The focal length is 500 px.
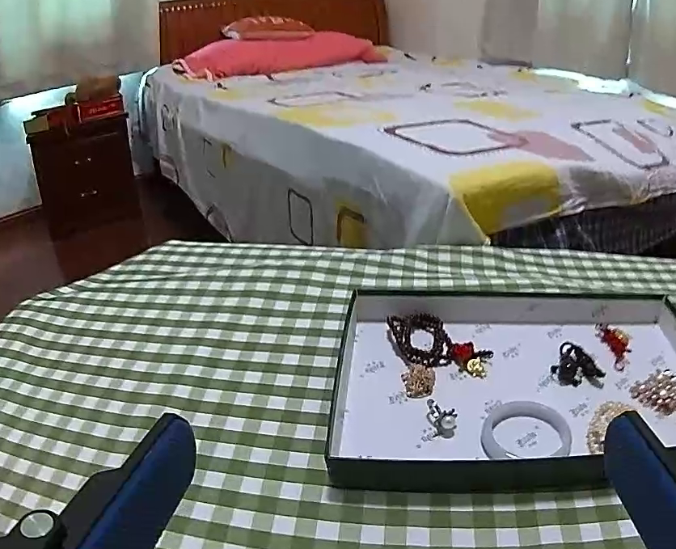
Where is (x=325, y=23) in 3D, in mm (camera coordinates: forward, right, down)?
(2613, -106, -1434)

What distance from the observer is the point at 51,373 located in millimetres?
440

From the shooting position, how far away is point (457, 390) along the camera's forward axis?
401 millimetres

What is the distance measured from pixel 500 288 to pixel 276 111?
2.668ft

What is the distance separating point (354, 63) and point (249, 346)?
200.1cm

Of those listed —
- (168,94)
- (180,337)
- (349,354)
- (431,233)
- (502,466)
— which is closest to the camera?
(502,466)

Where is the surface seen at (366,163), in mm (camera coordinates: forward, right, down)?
(786, 44, -177)

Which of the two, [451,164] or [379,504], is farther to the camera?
[451,164]

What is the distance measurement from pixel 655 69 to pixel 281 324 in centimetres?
176.0

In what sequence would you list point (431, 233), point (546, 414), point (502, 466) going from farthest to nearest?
1. point (431, 233)
2. point (546, 414)
3. point (502, 466)

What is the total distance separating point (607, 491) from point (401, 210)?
0.52m

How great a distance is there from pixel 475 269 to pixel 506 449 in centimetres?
29.9

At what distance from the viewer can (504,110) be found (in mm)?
1166

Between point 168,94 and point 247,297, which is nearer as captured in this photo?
point 247,297

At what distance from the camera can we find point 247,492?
32.2cm

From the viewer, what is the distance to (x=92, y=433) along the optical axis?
369 mm

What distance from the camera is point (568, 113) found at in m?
1.19

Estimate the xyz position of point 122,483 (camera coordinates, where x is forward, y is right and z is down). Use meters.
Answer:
(0.085, -0.043, 0.040)

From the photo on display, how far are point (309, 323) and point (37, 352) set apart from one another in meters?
0.30

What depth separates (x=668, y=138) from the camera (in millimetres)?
1142

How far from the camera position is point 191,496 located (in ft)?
1.04

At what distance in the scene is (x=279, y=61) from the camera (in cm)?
203.1

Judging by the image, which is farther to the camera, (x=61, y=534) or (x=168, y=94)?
(x=168, y=94)
